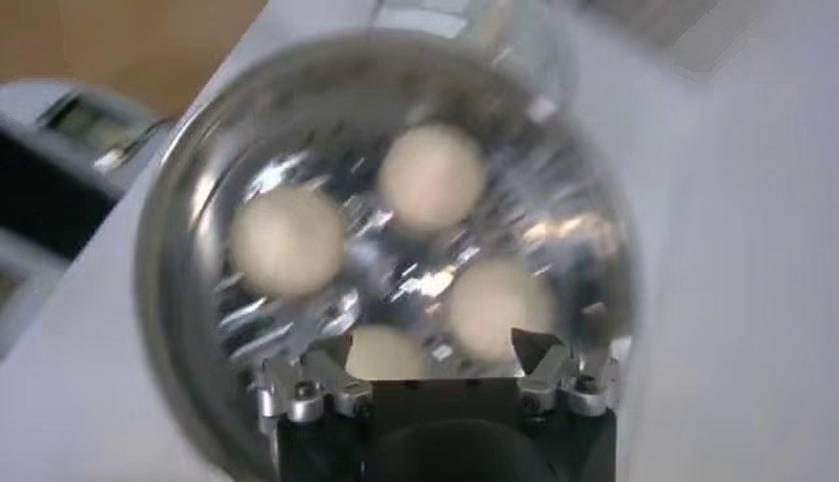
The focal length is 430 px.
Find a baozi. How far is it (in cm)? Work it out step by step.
Location: (431, 177)
Endpoints: (398, 217), (465, 136)
Span in the image = √((465 − 398)² + (217 − 136)²) = 105 px
Physical span ≈ 8.2 cm
Depth = focal length × physical span ÷ span in the image = 430 × 8.2 ÷ 105 = 33.6 cm
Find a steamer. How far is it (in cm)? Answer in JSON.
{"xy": [157, 263], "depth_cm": 22.8}
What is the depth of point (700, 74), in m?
0.691
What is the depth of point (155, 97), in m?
1.054
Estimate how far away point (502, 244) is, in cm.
34.6
